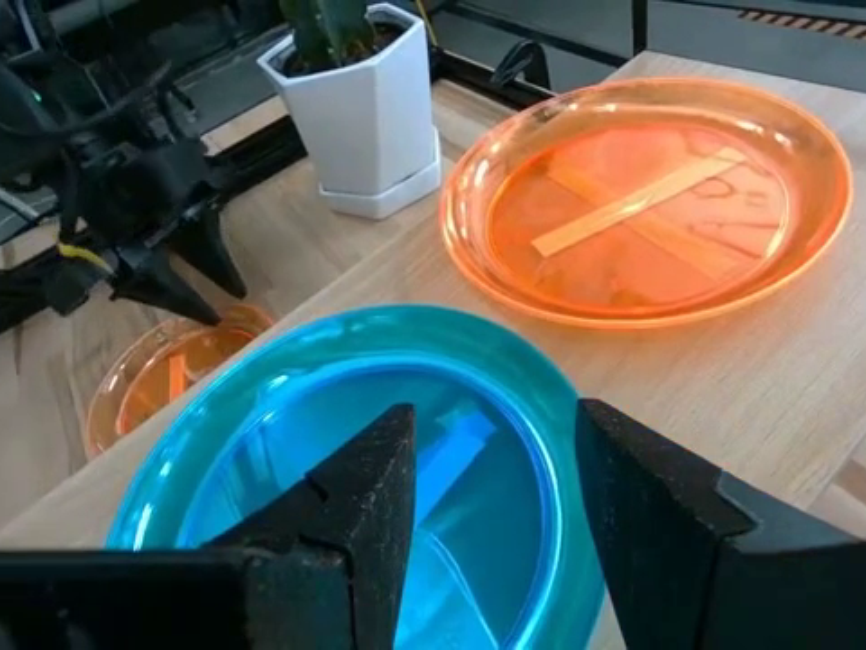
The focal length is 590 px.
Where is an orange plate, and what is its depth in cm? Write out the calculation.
Location: (644, 201)
Edges: (442, 226), (850, 180)
Apparent size = sqrt((850 - 442)^2 + (226 - 180)^2) = 411 px
True size: about 15.5 cm
Depth = focal length * true size / apparent size = 590 * 15.5 / 411 = 22.3 cm
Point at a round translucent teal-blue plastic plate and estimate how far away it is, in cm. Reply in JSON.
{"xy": [506, 580], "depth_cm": 15.1}
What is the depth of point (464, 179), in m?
0.27
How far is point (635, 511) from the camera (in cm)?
7.8
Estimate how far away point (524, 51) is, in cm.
63.6
